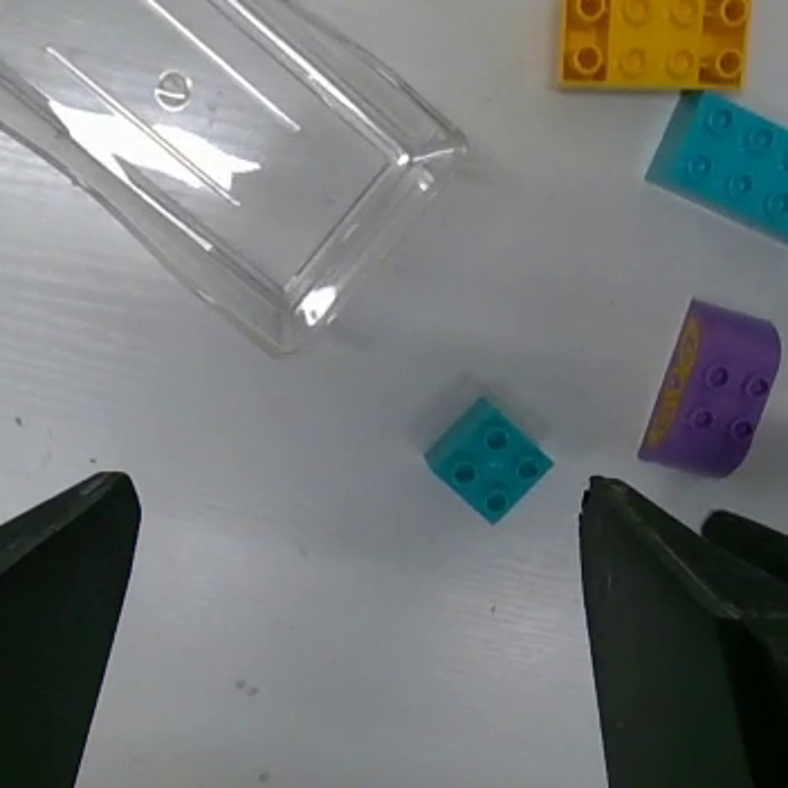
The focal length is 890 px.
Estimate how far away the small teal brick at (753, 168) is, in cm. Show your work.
Physical size ≈ 3.2 cm
Opposite edges: (732, 217), (773, 125)
Apparent size = √((773 - 732)² + (217 - 125)²) = 101 px
Depth = focal length · physical size / apparent size = 890 · 3.2 / 101 = 28.2 cm
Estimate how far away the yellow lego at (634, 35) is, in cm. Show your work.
Physical size ≈ 6.2 cm
Opposite edges: (562, 35), (746, 35)
Apparent size = 746 - 562 = 184 px
Depth = focal length · physical size / apparent size = 890 · 6.2 / 184 = 30.0 cm
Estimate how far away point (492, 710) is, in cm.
35.2
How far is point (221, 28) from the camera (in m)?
0.283
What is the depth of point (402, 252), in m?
0.306
